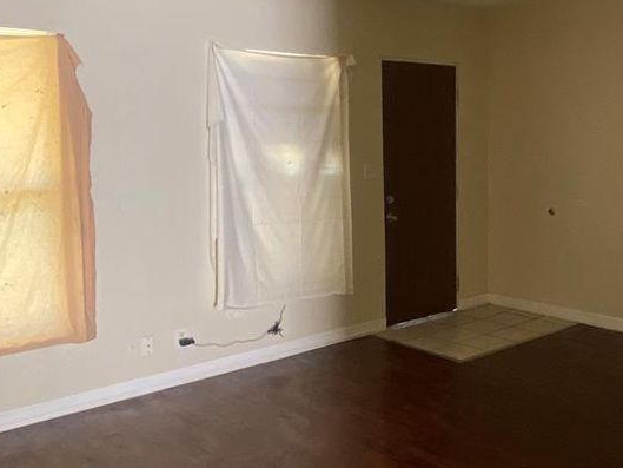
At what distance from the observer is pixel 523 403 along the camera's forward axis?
11.9 ft

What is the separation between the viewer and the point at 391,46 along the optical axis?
4953mm

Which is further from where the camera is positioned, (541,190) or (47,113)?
(541,190)

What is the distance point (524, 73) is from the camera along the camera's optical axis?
17.4 feet

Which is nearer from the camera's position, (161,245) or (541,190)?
(161,245)

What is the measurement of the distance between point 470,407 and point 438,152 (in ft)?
7.82

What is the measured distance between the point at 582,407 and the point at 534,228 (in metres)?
2.13

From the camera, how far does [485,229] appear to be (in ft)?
18.9

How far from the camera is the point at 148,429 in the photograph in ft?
11.6

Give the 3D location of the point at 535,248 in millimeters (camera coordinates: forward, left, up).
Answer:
(5387, -1841, -117)

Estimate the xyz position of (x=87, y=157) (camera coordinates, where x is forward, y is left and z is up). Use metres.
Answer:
(3.71, 1.17, 0.41)

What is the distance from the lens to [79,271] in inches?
146

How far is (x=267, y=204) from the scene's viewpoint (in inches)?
172

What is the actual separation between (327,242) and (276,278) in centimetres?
48

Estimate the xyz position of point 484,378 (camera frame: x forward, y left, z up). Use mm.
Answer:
(4009, -1052, -878)

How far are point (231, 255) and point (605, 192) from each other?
2.77 meters

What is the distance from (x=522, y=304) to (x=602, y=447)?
8.32ft

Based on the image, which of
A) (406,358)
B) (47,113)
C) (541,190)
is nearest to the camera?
(47,113)

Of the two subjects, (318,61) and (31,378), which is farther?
(318,61)

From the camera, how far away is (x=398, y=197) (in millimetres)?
5142

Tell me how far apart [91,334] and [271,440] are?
1.19m

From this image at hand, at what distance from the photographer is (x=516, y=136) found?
544cm

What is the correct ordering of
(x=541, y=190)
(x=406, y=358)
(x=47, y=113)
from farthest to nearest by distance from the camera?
(x=541, y=190)
(x=406, y=358)
(x=47, y=113)
